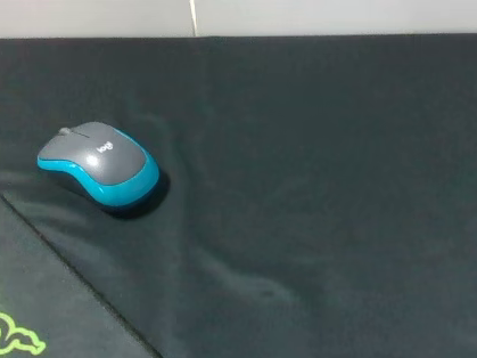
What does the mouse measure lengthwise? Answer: around 8.2 cm
